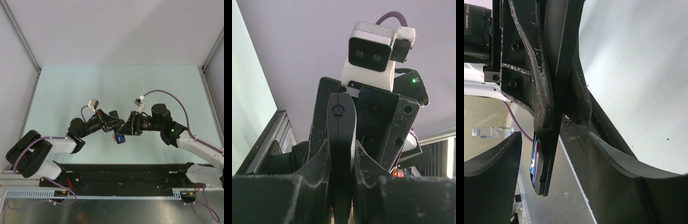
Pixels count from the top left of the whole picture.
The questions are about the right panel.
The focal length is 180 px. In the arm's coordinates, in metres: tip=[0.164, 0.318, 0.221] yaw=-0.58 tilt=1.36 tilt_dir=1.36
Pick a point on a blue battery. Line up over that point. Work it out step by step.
Blue battery: pixel (535, 159)
Going straight down, the gripper lands at: (682, 143)
Error right in the picture ≈ -0.002 m
Error up in the picture ≈ -0.021 m
Picture right, in the arm's axes = (cos(yaw), sin(yaw)) = (cos(-0.58), sin(-0.58)) = (0.836, -0.548)
Picture up, in the arm's axes = (-sin(yaw), cos(yaw)) = (0.548, 0.836)
Move = error right · picture right + error up · picture up = -0.002 · (0.836, -0.548) + (-0.021) · (0.548, 0.836) = (-0.013, -0.016) m
New position = tip + move = (0.164, 0.318) + (-0.013, -0.016) = (0.151, 0.302) m
Distance to move = √((-0.013)² + (-0.016)²) = 0.021 m
Lined up to begin with (within 0.02 m)? 0.021 ≥ 0.02, so no
